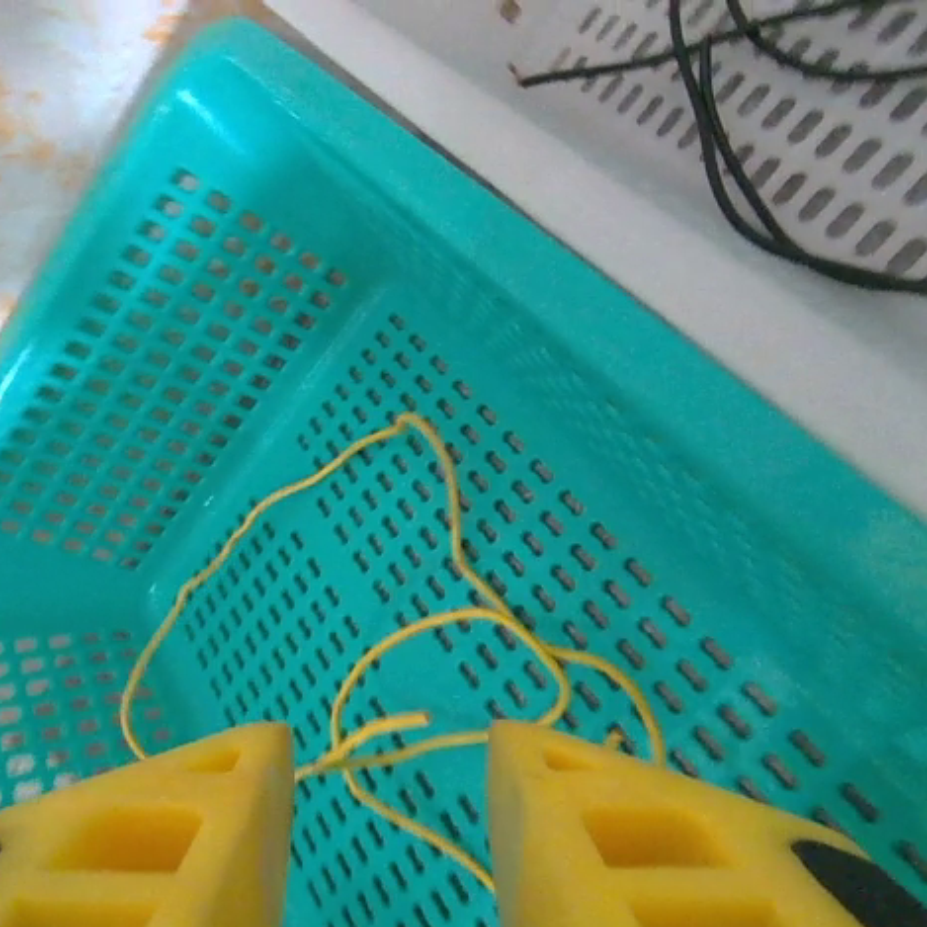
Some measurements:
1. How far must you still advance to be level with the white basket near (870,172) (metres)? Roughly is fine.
0.15 m
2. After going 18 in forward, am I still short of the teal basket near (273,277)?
nope
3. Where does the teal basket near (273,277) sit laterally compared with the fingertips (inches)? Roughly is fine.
2 in left
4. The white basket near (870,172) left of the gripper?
nope
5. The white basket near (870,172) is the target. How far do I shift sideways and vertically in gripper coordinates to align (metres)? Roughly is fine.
0.13 m right; 0.05 m up
